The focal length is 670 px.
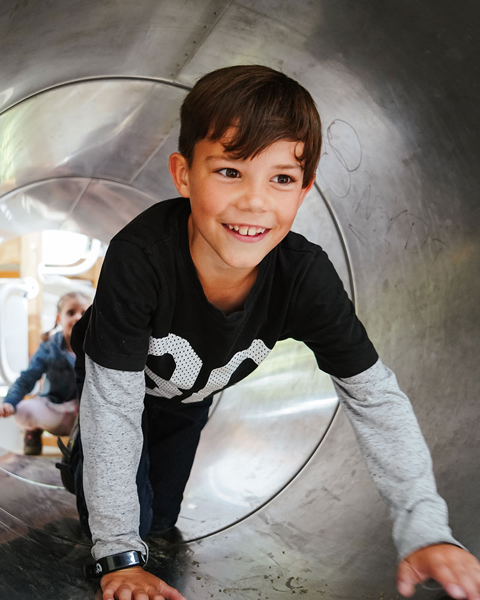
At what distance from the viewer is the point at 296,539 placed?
1286 millimetres

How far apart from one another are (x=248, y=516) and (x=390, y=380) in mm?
588

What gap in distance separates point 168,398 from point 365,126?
650 mm

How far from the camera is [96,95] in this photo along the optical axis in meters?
1.45

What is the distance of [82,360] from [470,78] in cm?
81

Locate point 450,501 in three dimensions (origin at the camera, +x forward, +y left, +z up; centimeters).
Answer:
(116, -37, -35)

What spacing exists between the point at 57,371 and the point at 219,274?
1125 millimetres

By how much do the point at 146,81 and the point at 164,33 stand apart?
16 cm

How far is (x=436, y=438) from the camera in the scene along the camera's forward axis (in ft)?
4.08

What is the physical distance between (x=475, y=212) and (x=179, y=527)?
880 mm

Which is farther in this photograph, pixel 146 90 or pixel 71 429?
pixel 71 429

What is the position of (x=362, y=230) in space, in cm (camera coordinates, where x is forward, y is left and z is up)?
(139, -26, 15)

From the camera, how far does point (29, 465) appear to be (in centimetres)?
168

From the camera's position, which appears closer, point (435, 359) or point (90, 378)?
point (90, 378)

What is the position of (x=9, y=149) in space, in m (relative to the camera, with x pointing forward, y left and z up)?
(1.43, 0.49, 0.32)

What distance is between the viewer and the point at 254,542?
131 centimetres

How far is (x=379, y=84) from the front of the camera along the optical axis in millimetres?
1226

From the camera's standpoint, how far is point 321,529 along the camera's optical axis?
129 centimetres

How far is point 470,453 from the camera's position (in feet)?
3.84

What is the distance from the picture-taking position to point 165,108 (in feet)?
4.92

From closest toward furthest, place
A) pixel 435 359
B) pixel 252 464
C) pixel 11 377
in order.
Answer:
pixel 435 359
pixel 252 464
pixel 11 377

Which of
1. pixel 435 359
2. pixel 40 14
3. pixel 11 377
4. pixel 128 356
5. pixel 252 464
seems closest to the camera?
pixel 128 356

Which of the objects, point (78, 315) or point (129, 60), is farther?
point (78, 315)
